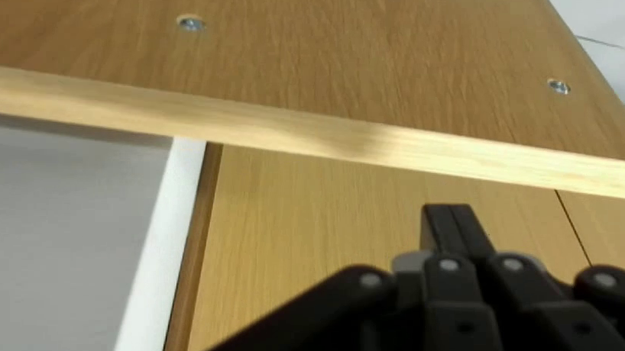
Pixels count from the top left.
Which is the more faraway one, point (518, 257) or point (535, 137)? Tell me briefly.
Probably point (535, 137).
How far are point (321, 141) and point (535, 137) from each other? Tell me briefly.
Approximately 8.2 centimeters.
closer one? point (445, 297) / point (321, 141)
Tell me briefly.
It looks like point (445, 297) is nearer.
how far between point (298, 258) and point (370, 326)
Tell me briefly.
About 49.8 centimeters, straight-line.
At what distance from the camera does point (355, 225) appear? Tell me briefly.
It's about 66.6 centimeters away.
